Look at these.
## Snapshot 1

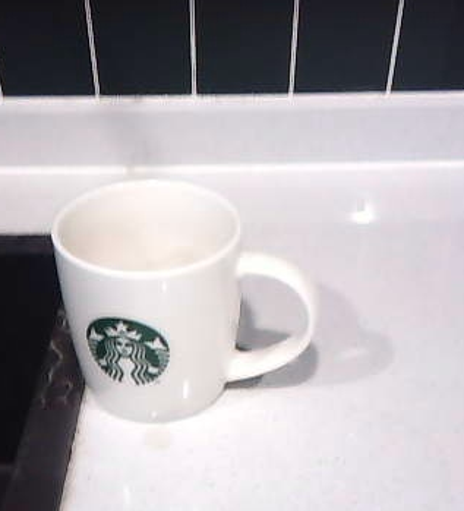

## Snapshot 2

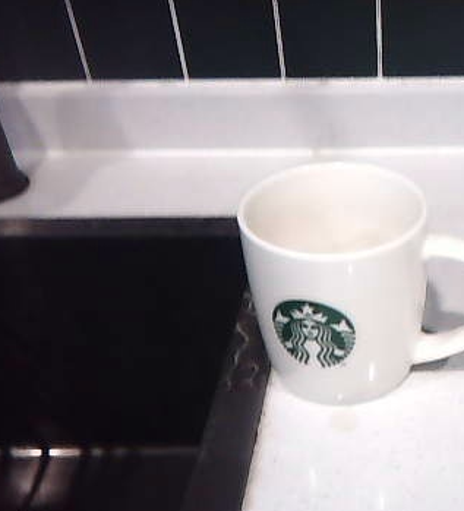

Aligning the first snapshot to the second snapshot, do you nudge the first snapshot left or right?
right

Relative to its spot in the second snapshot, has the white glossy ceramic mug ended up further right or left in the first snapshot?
left

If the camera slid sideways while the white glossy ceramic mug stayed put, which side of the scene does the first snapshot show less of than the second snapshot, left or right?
left

